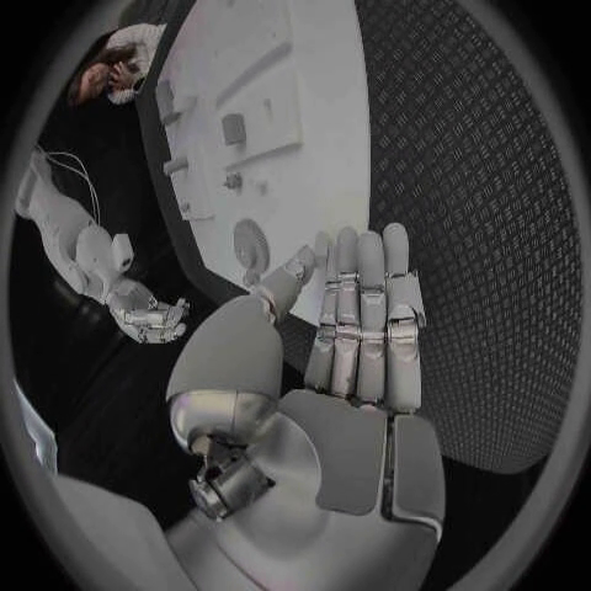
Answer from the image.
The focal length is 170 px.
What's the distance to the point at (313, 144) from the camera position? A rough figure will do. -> Approximately 108 mm
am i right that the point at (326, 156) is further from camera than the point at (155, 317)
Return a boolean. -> False
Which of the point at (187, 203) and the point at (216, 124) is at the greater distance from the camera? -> The point at (187, 203)
